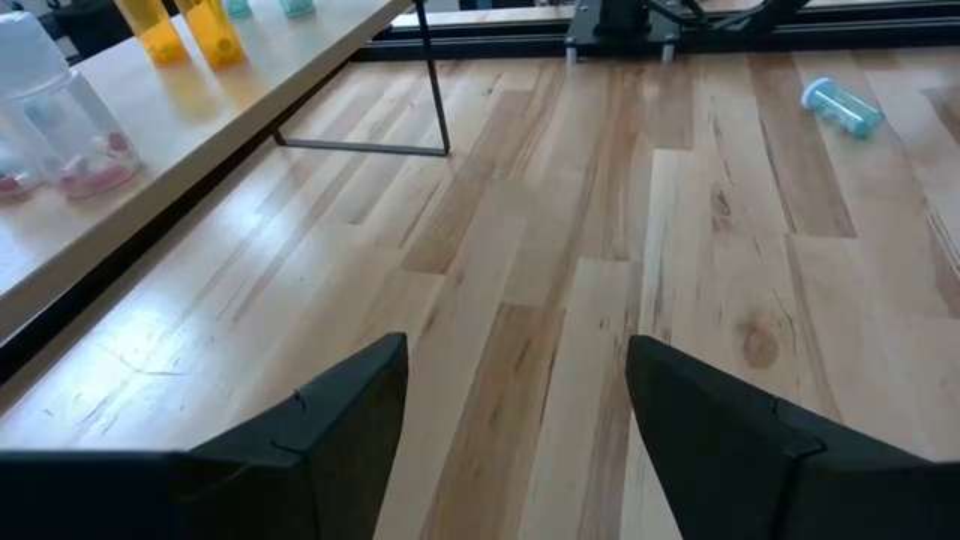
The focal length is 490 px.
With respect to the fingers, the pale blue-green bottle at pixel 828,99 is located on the right.
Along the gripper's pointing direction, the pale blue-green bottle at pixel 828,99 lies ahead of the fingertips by 33.9 cm.
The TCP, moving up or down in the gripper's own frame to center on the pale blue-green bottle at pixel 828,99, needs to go 5.5 cm up.
